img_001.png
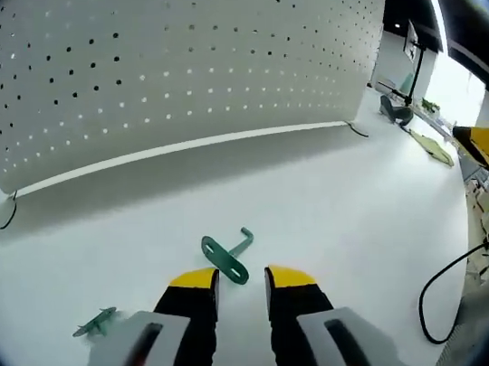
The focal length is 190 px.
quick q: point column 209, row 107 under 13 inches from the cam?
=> Yep.
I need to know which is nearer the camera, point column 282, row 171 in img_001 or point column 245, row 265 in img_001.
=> point column 245, row 265 in img_001
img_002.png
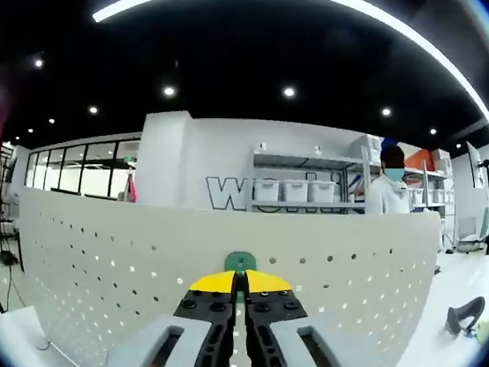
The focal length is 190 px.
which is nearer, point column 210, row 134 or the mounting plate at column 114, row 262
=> mounting plate at column 114, row 262
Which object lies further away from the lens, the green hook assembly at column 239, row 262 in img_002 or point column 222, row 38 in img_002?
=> point column 222, row 38 in img_002
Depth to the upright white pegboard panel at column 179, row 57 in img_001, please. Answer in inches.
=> 6.3
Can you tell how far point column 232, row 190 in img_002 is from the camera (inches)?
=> 102.9
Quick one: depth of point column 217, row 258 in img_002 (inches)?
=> 5.7
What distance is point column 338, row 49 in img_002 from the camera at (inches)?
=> 65.9
